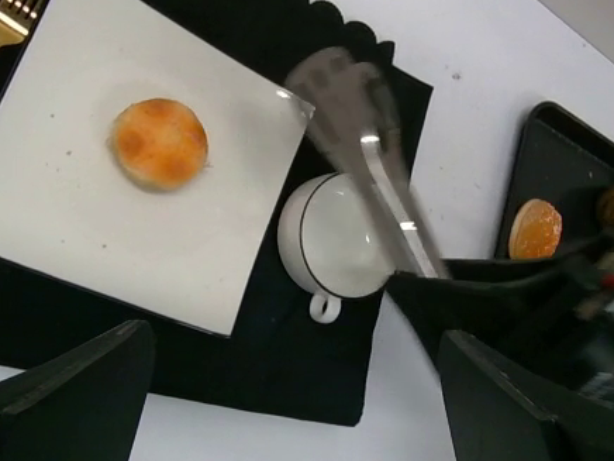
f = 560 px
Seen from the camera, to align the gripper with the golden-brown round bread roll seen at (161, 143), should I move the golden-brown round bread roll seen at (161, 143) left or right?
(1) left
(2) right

(2)

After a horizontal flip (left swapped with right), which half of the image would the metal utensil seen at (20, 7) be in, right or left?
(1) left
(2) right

(2)

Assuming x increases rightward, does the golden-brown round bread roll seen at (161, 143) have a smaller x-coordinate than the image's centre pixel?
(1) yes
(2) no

(1)

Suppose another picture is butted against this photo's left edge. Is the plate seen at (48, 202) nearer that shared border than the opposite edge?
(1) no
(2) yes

(2)

